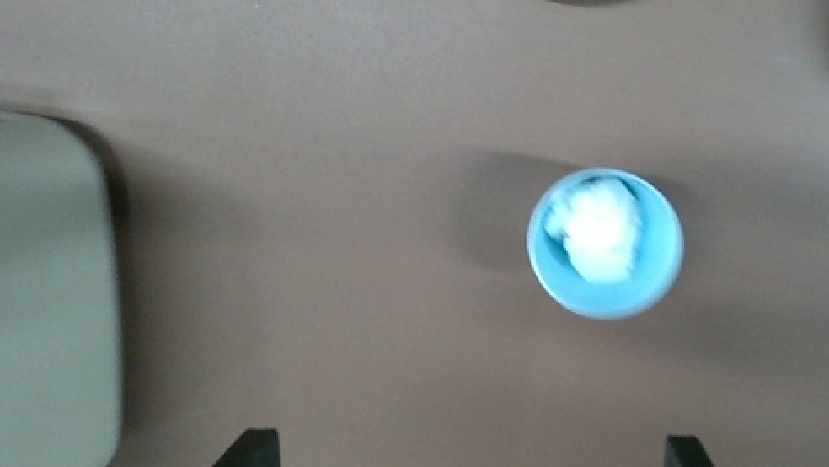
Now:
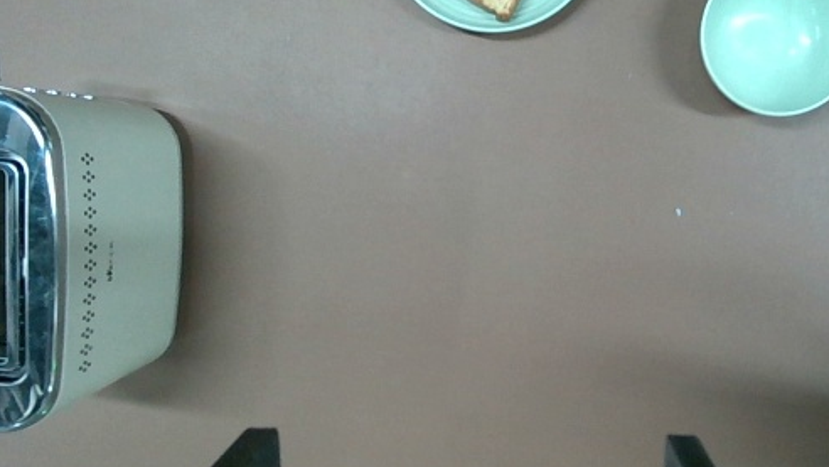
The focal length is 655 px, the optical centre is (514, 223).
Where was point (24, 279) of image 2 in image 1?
out of view
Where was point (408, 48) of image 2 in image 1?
[443, 19]
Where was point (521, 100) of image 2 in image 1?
[616, 98]
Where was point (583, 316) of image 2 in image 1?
[699, 404]
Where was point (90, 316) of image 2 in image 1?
out of view
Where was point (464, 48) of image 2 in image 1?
[529, 18]
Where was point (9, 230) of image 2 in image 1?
out of view
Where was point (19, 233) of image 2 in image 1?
out of view
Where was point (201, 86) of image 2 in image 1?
[129, 83]
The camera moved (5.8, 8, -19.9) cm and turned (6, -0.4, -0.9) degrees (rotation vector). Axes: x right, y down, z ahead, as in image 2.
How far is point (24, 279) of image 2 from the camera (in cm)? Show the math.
Match in image 1: out of view, so can't triangulate
Estimated depth ≈ 45.3 cm
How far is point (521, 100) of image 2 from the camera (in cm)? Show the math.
Match in image 1: (616, 98)
Lens distortion: small
Without the rotation = (616, 98) rotated by (-6, 0.4, 0.9) degrees = (621, 169)
Parallax in x = 621 − 521 = 100 px
Pixels from centre = 621 − 514 = 107 px
Depth = (focal length × move right − pixels from centre × move ahead) / parallax = (655 × 5.8 − 107 × (-19.9)) / 100 = (3799 − (-2129.3)) / 100 = 5928.3 / 100 = 59.3 cm
